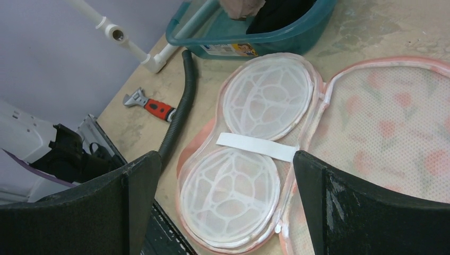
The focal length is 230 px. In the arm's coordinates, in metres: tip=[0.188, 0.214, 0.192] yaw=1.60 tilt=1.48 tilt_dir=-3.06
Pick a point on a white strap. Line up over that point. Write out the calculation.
White strap: at (280, 151)
Where the gripper would land: (304, 213)
Offset right in the image ≈ -0.017 m
Offset up in the image ≈ 0.086 m
Image right, in the arm's axes = (cos(yaw), sin(yaw)) = (cos(1.60), sin(1.60)) = (-0.029, 1.000)
Image up, in the arm's axes = (-sin(yaw), cos(yaw)) = (-1.000, -0.029)
Move = offset right × image right + offset up × image up = -0.017 × (-0.029, 1.000) + 0.086 × (-1.000, -0.029) = (-0.086, -0.019) m
New position = tip + move = (0.188, 0.214) + (-0.086, -0.019) = (0.102, 0.195) m
Distance to move = √((-0.086)² + (-0.019)²) = 0.088 m
Lined up to begin with (within 0.02 m)? 0.088 ≥ 0.02, so no
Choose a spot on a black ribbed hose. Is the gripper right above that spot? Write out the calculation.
Black ribbed hose: at (186, 101)
Where the gripper would land: (304, 213)
Offset right in the image ≈ -0.192 m
Offset up in the image ≈ 0.241 m
Image right, in the arm's axes = (cos(yaw), sin(yaw)) = (cos(1.60), sin(1.60)) = (-0.029, 1.000)
Image up, in the arm's axes = (-sin(yaw), cos(yaw)) = (-1.000, -0.029)
Move = offset right × image right + offset up × image up = -0.192 × (-0.029, 1.000) + 0.241 × (-1.000, -0.029) = (-0.235, -0.199) m
New position = tip + move = (0.188, 0.214) + (-0.235, -0.199) = (-0.047, 0.015) m
Distance to move = √((-0.235)² + (-0.199)²) = 0.308 m
Lined up (within 0.02 m)? 0.308 ≥ 0.02, so no
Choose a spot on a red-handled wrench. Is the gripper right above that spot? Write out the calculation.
Red-handled wrench: at (161, 110)
Where the gripper would land: (304, 213)
Offset right in the image ≈ -0.268 m
Offset up in the image ≈ 0.251 m
Image right, in the arm's axes = (cos(yaw), sin(yaw)) = (cos(1.60), sin(1.60)) = (-0.029, 1.000)
Image up, in the arm's axes = (-sin(yaw), cos(yaw)) = (-1.000, -0.029)
Move = offset right × image right + offset up × image up = -0.268 × (-0.029, 1.000) + 0.251 × (-1.000, -0.029) = (-0.243, -0.275) m
New position = tip + move = (0.188, 0.214) + (-0.243, -0.275) = (-0.055, -0.061) m
Distance to move = √((-0.243)² + (-0.275)²) = 0.367 m
Lined up (within 0.02 m)? 0.367 ≥ 0.02, so no
